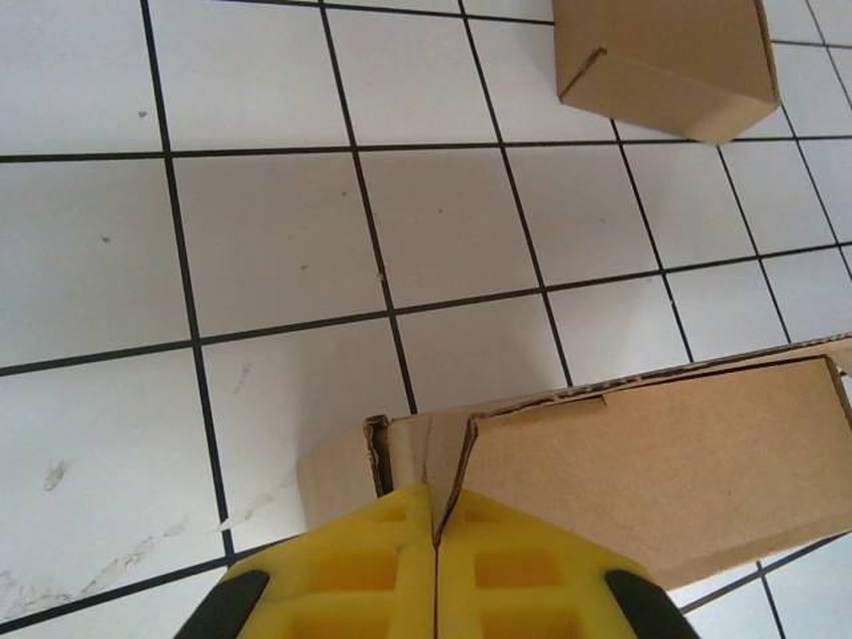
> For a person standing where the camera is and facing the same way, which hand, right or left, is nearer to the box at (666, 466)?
right
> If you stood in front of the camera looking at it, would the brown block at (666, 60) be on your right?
no
